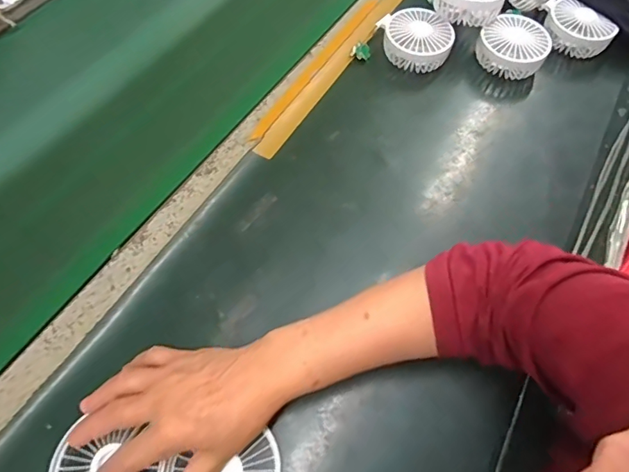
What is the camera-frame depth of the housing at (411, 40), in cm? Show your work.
Opposite edges: (382, 39), (455, 39)
Physical span parallel to the image plane ≈ 9.6 cm
Apparent span = 455 - 382 = 73 px
Focal length ≈ 460 px
Depth = focal length · physical span / apparent span = 460 · 9.6 / 73 = 60.5 cm
